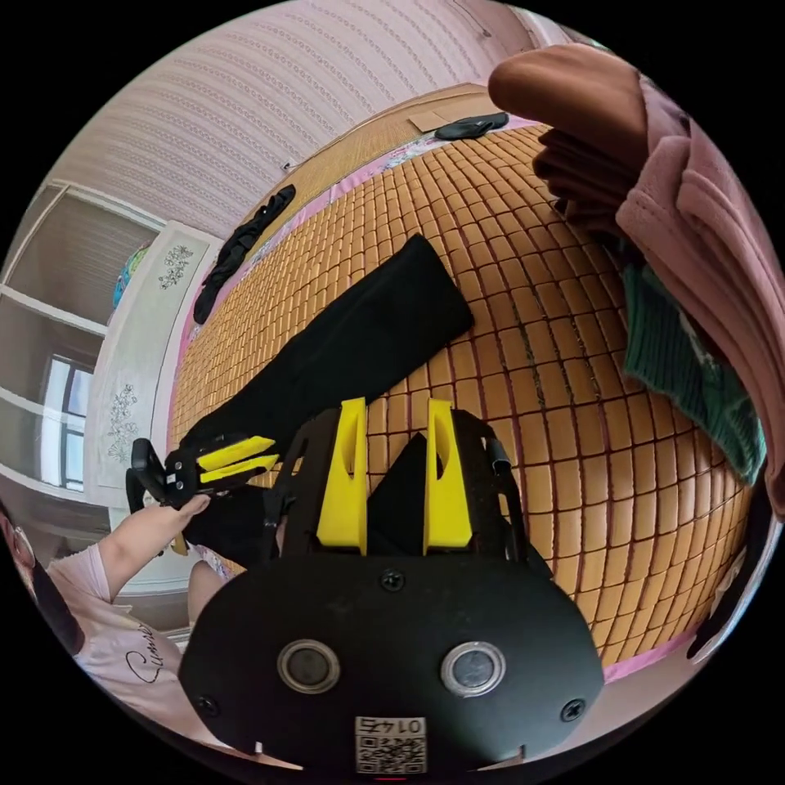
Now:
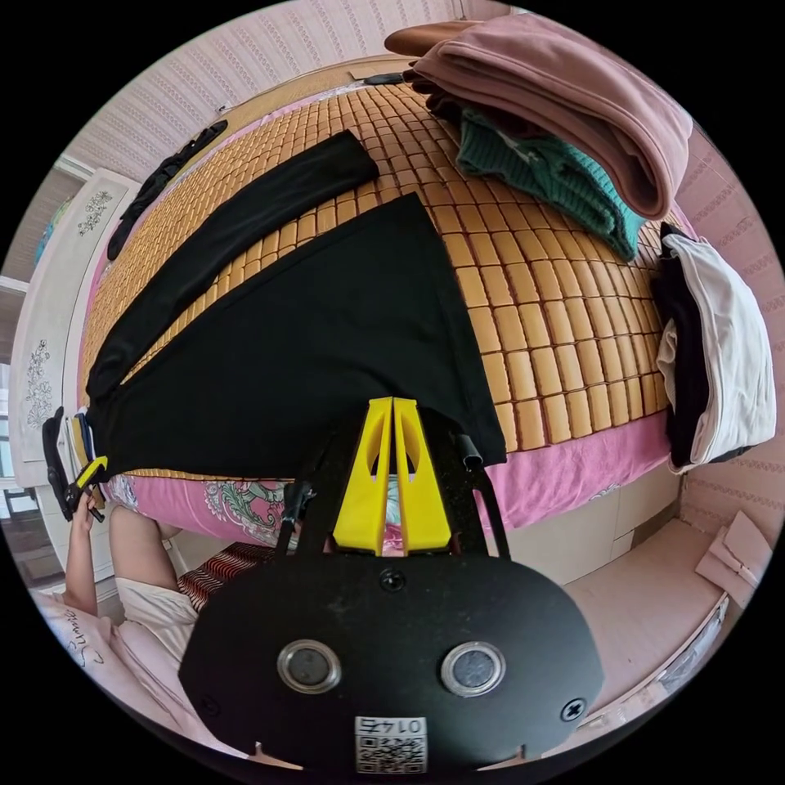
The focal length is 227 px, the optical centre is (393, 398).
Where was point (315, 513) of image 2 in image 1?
on the gripper
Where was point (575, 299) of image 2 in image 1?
[678, 563]
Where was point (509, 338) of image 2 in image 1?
[603, 612]
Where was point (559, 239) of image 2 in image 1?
[697, 488]
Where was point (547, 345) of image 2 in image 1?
[632, 610]
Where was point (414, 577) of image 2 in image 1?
on the gripper
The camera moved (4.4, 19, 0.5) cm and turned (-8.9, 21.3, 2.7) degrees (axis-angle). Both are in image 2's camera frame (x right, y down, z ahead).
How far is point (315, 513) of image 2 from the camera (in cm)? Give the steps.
In image 1: it moves with the camera, so can't triangulate
Estimated depth: about 6.3 cm
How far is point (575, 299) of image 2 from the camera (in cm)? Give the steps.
In image 1: (678, 563)
Lens distortion: too large to triangulate
Estimated depth: about 14.5 cm
